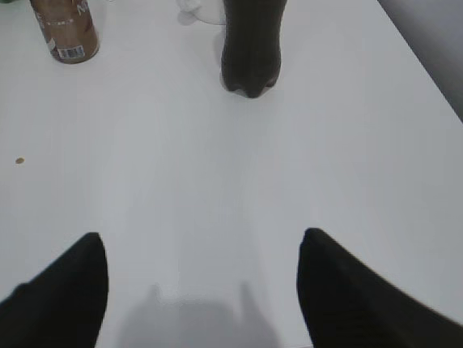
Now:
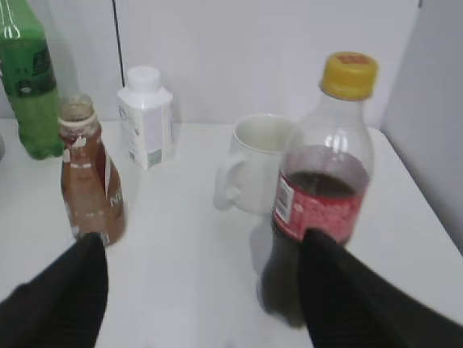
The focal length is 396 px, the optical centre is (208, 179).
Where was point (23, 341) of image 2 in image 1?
on the gripper
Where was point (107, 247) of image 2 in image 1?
[84, 61]
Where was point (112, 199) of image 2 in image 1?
[79, 7]
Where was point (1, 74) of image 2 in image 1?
out of view
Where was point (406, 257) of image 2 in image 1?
[352, 41]
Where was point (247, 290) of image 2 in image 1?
[212, 78]
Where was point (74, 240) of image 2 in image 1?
[53, 59]
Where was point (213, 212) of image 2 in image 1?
[178, 27]
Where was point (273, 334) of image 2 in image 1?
[235, 104]
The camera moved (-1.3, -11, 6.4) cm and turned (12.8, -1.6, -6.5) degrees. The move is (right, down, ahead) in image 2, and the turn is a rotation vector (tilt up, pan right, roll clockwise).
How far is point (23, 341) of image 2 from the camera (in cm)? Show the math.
In image 1: it moves with the camera, so can't triangulate
Depth ≈ 7.0 cm
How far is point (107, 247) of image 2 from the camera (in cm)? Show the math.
In image 1: (84, 61)
Lens distortion: small
With the camera's turn undone = (84, 61) rotated by (-12.8, 1.6, 6.5) degrees = (110, 141)
Shift in y = 141 − 247 = -106 px
Pixels from centre = 141 − 179 = -38 px
Depth = (focal length × move down − pixels from centre × move ahead) / shift = (396 × (-11) − (-38) × 6.4) / (-106) = (-4356 − (-243.2)) / (-106) = -4112.8 / (-106) = 38.8 cm
